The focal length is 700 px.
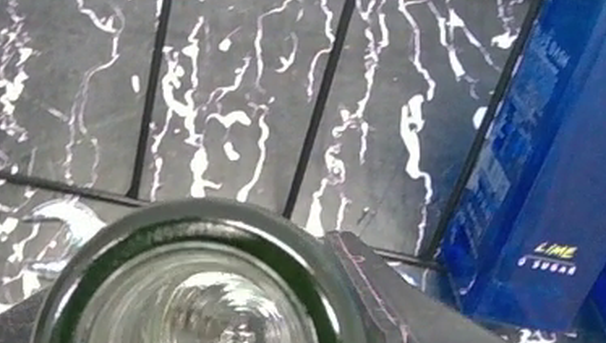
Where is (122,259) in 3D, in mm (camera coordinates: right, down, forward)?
(-23, 11, 87)

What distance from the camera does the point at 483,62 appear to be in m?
0.455

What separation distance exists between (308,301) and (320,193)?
1.061ft

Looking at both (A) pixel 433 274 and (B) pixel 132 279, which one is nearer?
(B) pixel 132 279

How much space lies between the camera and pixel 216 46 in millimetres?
422

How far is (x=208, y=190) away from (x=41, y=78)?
11.7 centimetres

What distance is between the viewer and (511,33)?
465 millimetres

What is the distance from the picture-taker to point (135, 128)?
15.72 inches

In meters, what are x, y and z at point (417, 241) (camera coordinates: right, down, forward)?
(0.064, 0.040, 0.414)

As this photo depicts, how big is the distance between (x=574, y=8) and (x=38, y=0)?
11.59 inches

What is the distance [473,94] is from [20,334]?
0.391 meters

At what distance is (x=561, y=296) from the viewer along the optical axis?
361mm

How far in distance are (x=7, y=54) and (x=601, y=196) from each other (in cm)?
32.5

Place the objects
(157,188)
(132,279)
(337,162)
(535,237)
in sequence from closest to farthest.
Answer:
(132,279)
(535,237)
(157,188)
(337,162)

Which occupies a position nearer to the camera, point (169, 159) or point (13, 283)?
point (13, 283)

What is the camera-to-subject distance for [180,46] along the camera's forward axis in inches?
16.46

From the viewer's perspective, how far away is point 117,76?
40.5 centimetres

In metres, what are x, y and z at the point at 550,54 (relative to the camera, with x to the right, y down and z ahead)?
(0.110, -0.053, 0.324)

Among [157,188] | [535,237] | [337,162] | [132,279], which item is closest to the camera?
[132,279]

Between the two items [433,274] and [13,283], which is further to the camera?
[433,274]

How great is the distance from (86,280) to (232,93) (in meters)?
0.335

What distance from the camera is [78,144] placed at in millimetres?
389

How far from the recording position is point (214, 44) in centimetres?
42.3
